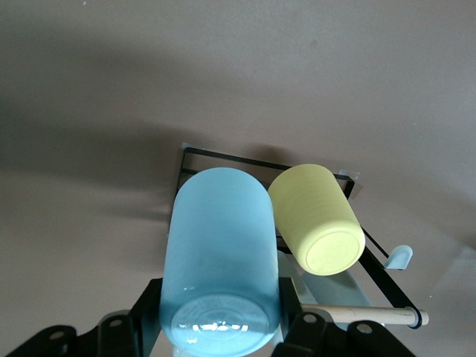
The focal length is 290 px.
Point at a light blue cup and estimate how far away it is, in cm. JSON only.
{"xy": [220, 297], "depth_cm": 11.7}
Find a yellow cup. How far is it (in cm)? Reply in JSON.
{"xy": [317, 224], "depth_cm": 21.8}
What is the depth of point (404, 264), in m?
0.249
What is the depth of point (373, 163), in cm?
39.5
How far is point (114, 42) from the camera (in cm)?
27.6
